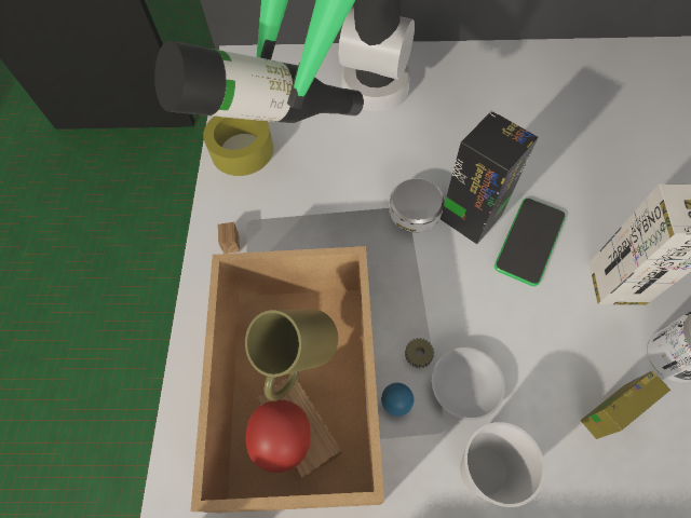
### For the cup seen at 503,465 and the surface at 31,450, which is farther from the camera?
The surface at 31,450 lies farther out.

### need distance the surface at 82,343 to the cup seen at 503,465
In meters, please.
Roughly 1.26 m in a straight line.

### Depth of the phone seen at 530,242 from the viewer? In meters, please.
Depth: 0.78 m.

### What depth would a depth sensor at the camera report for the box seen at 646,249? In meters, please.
The box seen at 646,249 sits about 0.61 m away.

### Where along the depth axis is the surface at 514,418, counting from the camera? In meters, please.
Depth: 0.67 m.

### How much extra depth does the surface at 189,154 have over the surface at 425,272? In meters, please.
Close to 1.00 m.

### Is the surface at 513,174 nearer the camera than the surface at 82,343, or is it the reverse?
It's the surface at 513,174.

